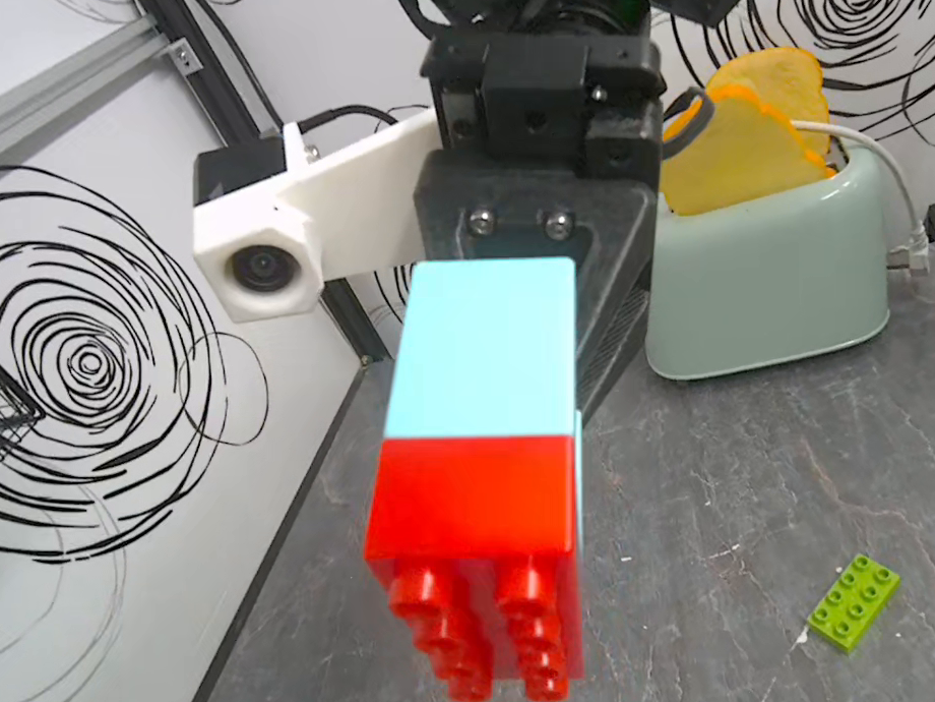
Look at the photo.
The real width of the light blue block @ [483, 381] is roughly 1.2 inches.
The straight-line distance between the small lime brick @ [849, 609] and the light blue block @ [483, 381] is 16.9 inches.
